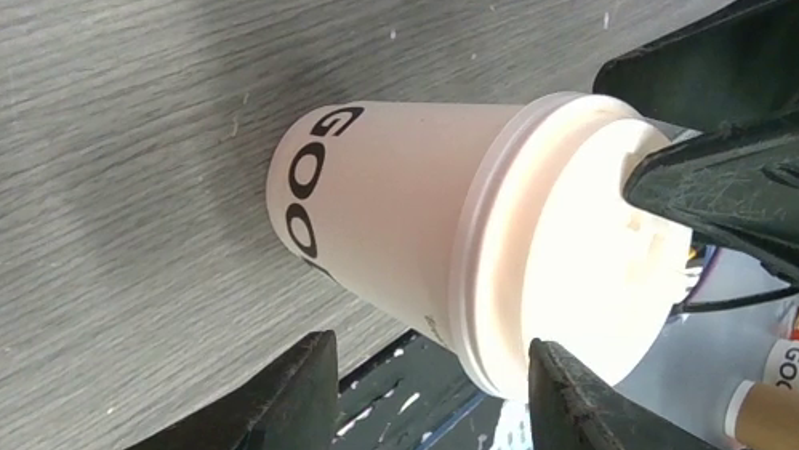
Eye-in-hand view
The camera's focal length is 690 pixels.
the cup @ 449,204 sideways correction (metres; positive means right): 0.004
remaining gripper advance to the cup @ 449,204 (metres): 0.041
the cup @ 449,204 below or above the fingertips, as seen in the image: above
